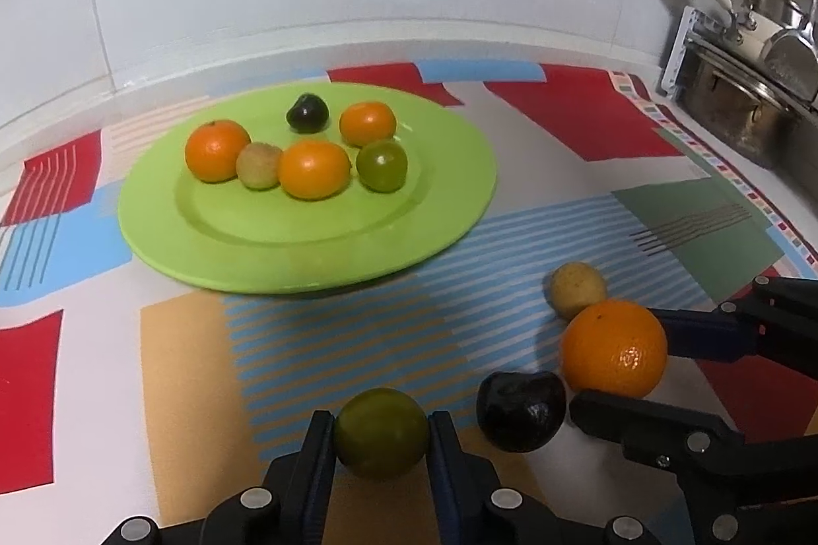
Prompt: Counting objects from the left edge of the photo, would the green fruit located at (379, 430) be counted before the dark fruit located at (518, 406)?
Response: Yes.

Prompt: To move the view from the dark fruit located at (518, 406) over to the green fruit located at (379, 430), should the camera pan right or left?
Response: Left.

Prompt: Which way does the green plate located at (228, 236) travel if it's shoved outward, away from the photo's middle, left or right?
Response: Left.

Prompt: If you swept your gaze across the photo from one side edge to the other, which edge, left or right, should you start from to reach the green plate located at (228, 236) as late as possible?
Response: Right.

